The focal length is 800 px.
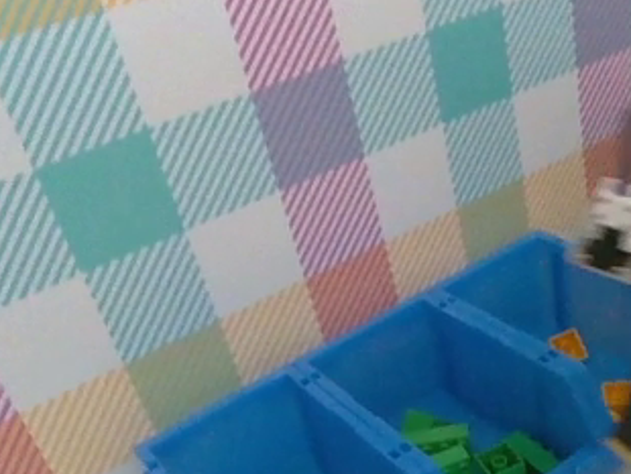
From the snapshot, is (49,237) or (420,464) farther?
(49,237)

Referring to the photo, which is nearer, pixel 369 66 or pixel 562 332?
pixel 369 66

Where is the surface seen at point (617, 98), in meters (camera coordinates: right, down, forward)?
(0.332, -0.153, 0.863)

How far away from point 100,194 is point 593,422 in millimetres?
420

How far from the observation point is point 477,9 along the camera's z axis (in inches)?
29.54

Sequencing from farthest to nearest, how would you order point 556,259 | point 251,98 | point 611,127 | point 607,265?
point 611,127 → point 556,259 → point 251,98 → point 607,265

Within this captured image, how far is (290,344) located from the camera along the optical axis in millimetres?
752

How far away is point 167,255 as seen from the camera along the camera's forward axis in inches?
26.63

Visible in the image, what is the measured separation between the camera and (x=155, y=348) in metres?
0.693

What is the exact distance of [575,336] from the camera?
783 millimetres

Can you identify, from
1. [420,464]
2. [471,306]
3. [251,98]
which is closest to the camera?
[420,464]

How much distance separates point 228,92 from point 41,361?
0.258 meters

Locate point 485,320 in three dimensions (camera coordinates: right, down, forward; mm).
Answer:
(152, 74, 701)

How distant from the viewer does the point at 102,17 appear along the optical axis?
0.607 meters

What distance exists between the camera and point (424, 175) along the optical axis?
2.533ft

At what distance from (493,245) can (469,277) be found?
7.4 centimetres

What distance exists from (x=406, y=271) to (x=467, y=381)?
0.413ft

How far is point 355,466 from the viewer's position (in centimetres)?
64.6

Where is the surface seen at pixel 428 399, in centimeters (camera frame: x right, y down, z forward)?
(11.3, 16.3, 78.2)

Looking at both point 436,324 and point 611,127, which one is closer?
point 436,324

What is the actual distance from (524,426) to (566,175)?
309mm

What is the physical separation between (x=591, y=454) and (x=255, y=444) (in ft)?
0.949

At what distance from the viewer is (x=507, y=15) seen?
0.766m
